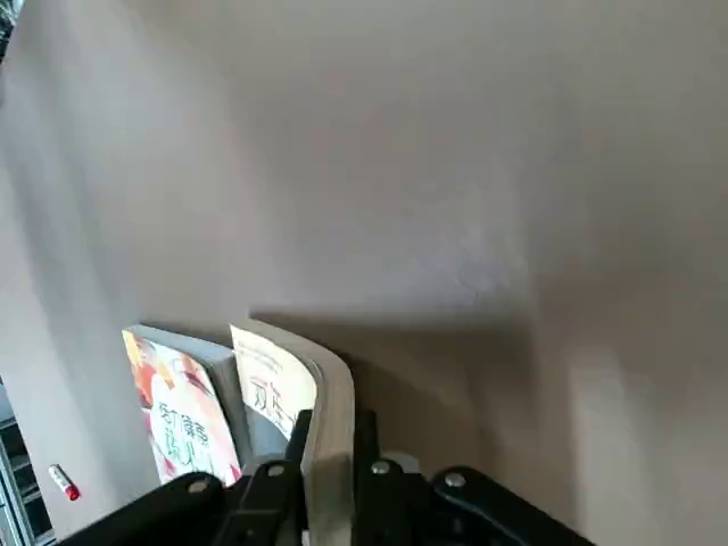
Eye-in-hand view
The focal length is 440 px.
Of the pair pixel 627,441 and pixel 68,297, the one farther out is pixel 68,297.
Of the pair pixel 91,411 and pixel 47,185, the one farther out is pixel 91,411.
Of the pair pixel 56,133 and pixel 254,455, the one farther out is pixel 56,133.
From the viewpoint of this photo, pixel 461,101 is 0.141 meters away.
